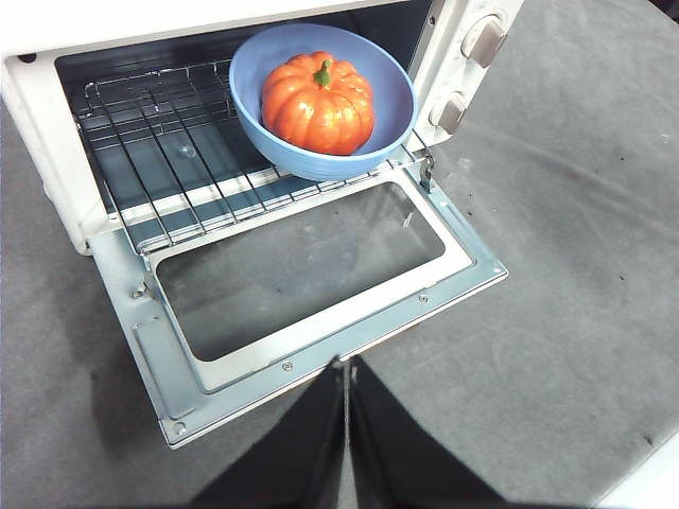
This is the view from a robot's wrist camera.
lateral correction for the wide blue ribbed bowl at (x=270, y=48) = Left
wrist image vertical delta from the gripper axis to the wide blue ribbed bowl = Up by 90 mm
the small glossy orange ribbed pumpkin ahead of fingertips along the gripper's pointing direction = 247 mm
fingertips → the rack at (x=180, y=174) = 342 mm
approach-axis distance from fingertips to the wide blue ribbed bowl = 290 mm
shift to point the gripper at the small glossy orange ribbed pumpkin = Left by 23 mm / up by 54 mm
